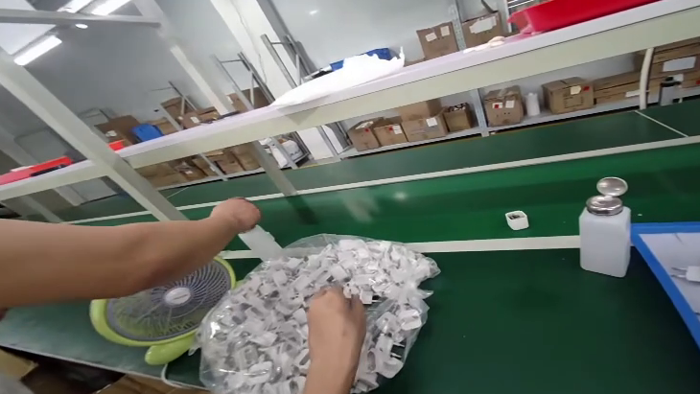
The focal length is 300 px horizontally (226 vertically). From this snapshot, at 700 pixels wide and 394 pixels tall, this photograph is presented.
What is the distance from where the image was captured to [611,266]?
1.322ft

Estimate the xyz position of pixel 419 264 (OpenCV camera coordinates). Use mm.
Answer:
(133, 168, 563)

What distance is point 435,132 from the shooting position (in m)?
3.276

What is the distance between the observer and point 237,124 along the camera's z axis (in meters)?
0.634

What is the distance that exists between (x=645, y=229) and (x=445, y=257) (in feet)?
1.144

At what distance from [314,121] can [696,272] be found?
2.119 feet

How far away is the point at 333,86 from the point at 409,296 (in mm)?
488

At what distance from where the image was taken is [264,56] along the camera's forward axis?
3.429 m

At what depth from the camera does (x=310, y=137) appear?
4.454 m

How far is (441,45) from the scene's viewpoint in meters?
2.538

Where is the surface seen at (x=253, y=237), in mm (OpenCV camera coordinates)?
(-221, 125, 756)

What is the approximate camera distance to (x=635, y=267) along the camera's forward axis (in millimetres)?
409

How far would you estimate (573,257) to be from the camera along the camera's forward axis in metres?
0.477

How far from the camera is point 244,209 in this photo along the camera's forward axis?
0.642 meters

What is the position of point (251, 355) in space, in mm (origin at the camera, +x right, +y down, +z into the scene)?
(-147, 324, 508)
